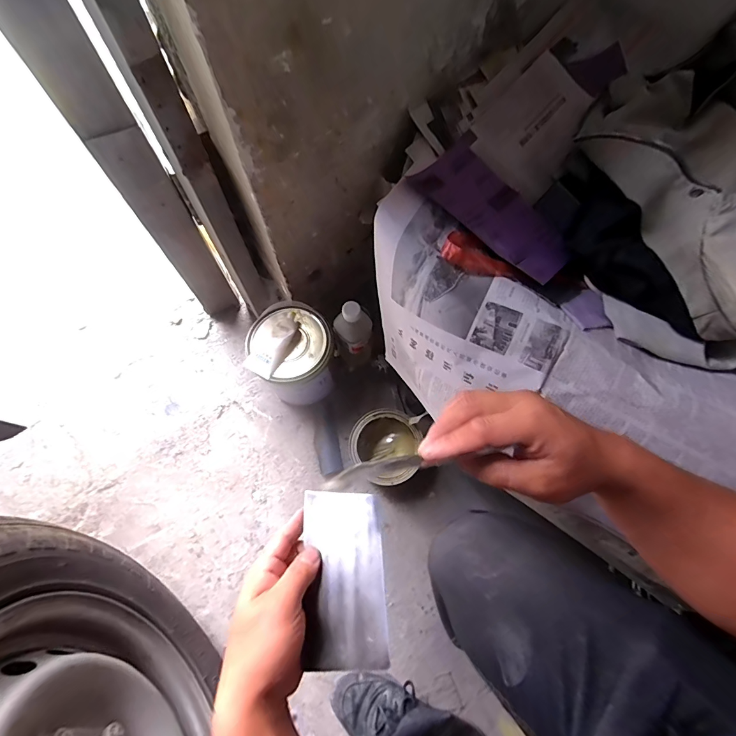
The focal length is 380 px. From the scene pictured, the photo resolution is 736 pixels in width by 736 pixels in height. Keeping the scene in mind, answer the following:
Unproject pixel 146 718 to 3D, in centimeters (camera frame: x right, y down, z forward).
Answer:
(-26.7, 42.2, 45.4)

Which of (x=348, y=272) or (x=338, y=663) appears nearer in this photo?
(x=338, y=663)

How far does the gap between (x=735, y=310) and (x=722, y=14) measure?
445 millimetres

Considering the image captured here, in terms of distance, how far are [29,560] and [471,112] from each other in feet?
2.652

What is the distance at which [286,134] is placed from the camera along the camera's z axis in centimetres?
46.4

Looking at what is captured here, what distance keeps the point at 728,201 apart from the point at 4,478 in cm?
124.3

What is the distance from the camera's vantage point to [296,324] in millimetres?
690

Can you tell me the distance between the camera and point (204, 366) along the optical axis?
2.806ft

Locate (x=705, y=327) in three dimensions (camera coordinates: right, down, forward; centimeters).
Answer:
(35.9, -4.3, 40.2)

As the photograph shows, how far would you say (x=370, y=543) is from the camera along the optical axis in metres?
0.332

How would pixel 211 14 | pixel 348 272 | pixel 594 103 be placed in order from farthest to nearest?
pixel 348 272, pixel 594 103, pixel 211 14

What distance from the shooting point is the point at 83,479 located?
767 millimetres

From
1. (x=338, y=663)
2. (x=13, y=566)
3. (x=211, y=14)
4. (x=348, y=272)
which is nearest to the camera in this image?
(x=338, y=663)

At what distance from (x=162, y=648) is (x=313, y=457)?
1.201 feet

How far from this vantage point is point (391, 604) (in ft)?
2.274

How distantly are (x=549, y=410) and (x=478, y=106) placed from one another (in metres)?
0.523

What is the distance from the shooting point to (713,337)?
41.0cm

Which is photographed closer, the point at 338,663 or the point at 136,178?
the point at 338,663

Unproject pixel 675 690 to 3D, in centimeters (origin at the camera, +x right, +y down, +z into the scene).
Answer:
(26.7, 28.0, 32.8)

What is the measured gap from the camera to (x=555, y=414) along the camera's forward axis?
25.5cm

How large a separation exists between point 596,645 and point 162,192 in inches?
31.66

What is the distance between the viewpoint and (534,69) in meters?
0.581

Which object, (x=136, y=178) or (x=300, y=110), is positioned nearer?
(x=300, y=110)
